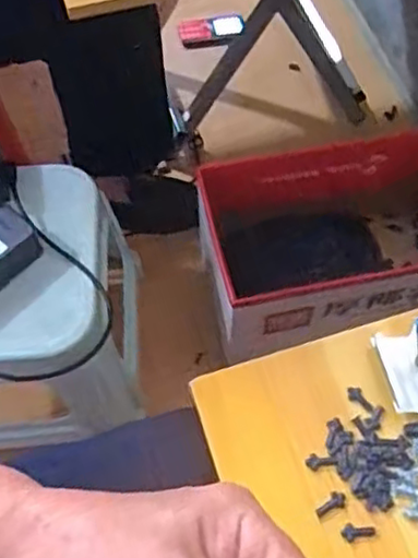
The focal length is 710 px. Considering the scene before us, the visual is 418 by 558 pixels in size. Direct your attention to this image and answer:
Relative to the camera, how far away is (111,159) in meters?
1.056

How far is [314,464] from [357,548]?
0.054 metres

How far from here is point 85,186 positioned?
87.6 centimetres

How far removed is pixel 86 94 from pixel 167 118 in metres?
0.118

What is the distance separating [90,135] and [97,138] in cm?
1.1

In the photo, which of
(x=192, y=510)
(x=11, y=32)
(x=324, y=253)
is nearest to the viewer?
(x=192, y=510)

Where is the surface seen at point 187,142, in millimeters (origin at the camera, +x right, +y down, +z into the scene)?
(-37, -233, 1202)

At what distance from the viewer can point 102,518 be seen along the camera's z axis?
27.4 centimetres

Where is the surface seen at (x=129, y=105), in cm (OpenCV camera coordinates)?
(-11.3, -24.8, 100.8)

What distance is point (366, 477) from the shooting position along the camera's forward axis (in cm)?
45.2

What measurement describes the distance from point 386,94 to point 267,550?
1271mm

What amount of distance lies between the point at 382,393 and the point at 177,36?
103.8 centimetres

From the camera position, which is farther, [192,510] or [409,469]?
[409,469]

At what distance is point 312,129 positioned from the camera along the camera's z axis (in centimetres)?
121.7

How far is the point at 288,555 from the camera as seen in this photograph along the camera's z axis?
27.5 cm

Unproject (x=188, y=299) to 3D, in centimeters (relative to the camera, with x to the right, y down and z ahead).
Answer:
(-2.9, 2.9, 104.3)

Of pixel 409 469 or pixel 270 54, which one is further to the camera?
pixel 270 54

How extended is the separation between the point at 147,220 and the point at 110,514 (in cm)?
85.9

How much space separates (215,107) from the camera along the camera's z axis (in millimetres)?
1176

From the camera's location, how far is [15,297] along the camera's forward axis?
79.3 cm

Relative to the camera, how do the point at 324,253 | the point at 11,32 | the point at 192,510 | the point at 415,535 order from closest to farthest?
the point at 192,510
the point at 415,535
the point at 11,32
the point at 324,253

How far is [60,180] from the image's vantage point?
2.872 feet

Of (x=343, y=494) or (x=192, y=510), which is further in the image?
(x=343, y=494)
